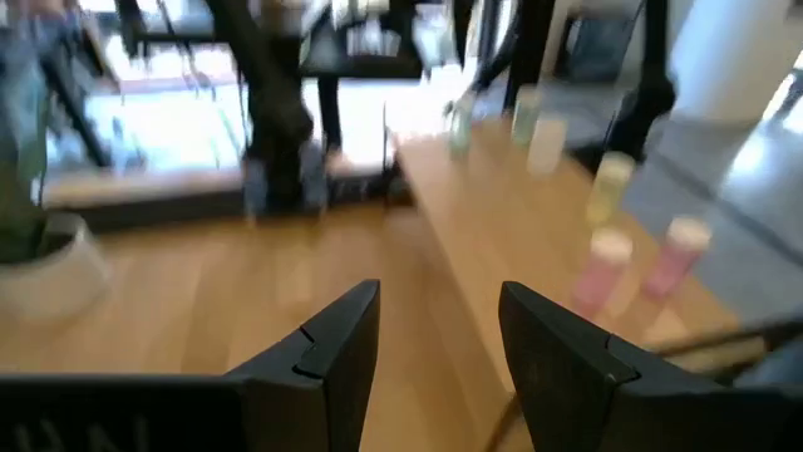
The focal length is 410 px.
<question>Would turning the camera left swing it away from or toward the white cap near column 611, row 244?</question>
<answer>Away from.</answer>
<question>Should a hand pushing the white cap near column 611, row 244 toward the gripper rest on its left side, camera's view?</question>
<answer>No.</answer>
